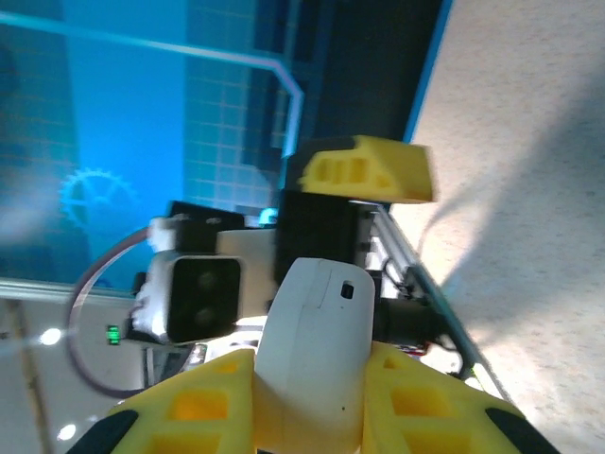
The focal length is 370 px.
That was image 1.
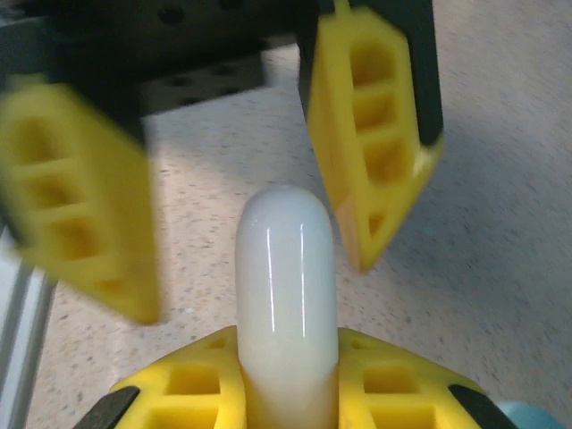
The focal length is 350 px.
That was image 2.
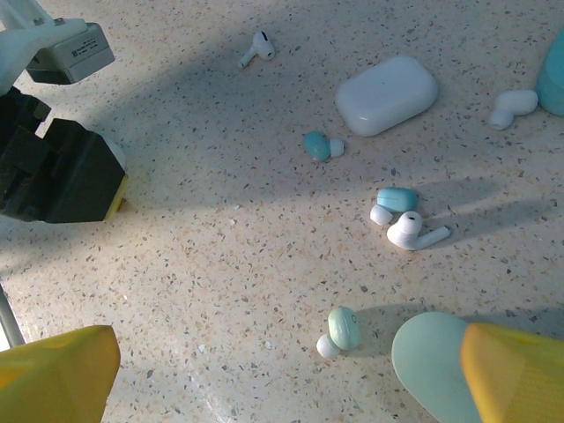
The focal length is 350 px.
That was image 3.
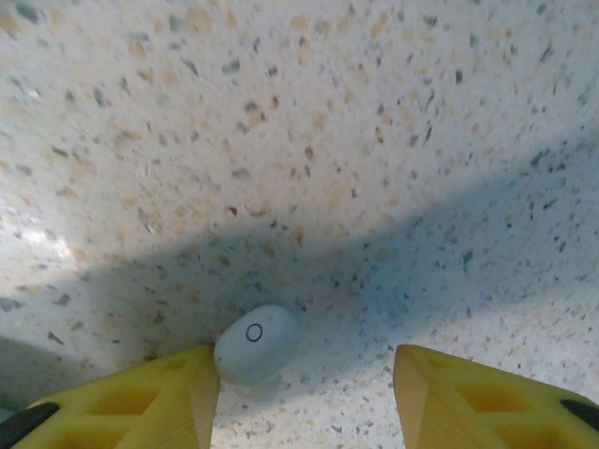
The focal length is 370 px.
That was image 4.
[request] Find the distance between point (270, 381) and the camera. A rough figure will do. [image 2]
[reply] 0.06 metres
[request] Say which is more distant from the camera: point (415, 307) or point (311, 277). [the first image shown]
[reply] Point (415, 307)
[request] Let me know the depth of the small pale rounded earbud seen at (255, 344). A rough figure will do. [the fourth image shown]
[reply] 0.08 metres
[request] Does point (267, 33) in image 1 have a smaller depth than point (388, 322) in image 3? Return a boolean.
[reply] False
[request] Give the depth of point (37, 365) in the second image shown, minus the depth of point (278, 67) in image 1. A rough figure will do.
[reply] -0.41 metres
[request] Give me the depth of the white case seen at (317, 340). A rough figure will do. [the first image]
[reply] 0.08 metres
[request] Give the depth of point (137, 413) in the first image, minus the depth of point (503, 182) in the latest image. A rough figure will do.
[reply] -0.03 metres
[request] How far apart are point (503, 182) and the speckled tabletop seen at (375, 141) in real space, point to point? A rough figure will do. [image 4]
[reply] 0.04 metres
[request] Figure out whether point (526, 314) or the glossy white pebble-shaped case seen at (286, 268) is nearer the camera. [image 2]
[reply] The glossy white pebble-shaped case seen at (286, 268)
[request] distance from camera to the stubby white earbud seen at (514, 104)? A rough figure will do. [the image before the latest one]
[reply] 0.20 metres
